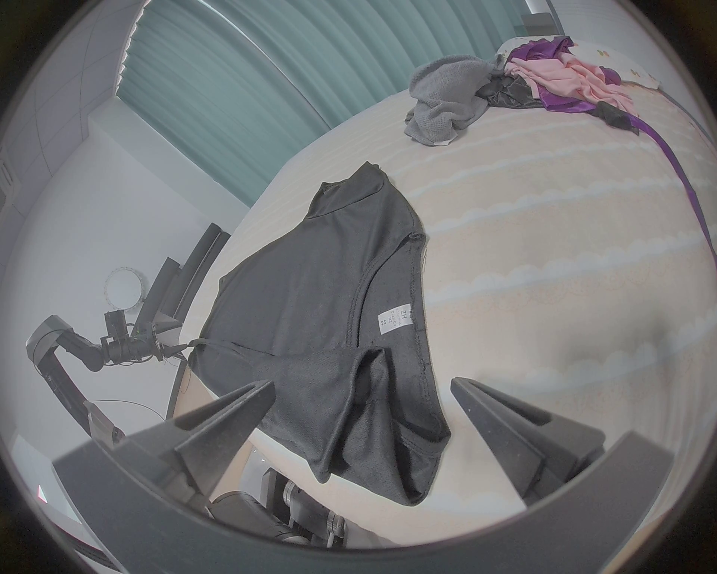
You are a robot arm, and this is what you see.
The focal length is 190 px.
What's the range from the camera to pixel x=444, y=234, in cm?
It's about 18.1 cm away.
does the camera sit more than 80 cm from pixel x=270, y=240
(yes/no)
No.
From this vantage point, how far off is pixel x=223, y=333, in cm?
Close to 36.1 cm.
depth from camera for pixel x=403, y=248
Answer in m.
About 0.193 m.
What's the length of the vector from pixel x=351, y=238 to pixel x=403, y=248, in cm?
Around 8.6 cm.
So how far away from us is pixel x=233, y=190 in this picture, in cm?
Looks like 215.0 cm.
